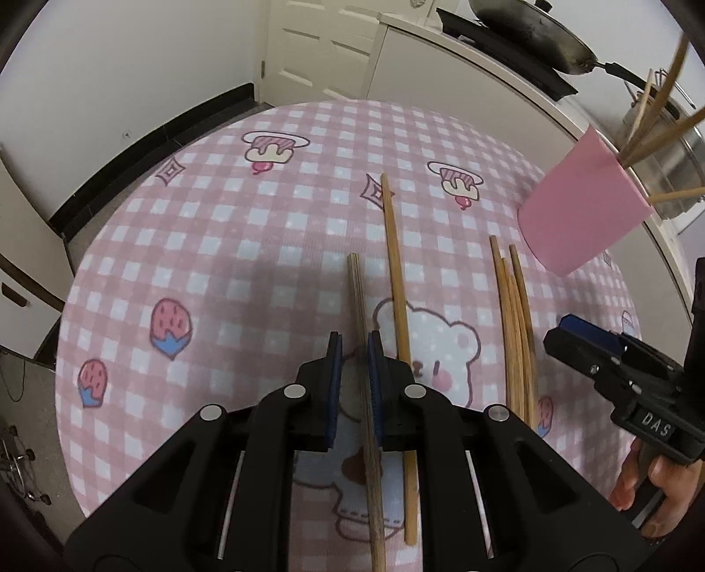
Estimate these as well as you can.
Q: How far into the scene is the spot at [283, 402], counting from the camera in mm?
A: 71
Q: Depth reading at the spot at [147, 375] in mm?
A: 99
Q: Of the spot at [429, 418] and the spot at [153, 254], which lies nearer to the camera?
A: spot at [429, 418]
Q: Check which of the spot at [452, 396] and the spot at [493, 302] is farther from the camera.
A: spot at [493, 302]
Q: Give the 3D distance separating the spot at [452, 396] and the spot at [147, 375]. (in mm)
A: 158
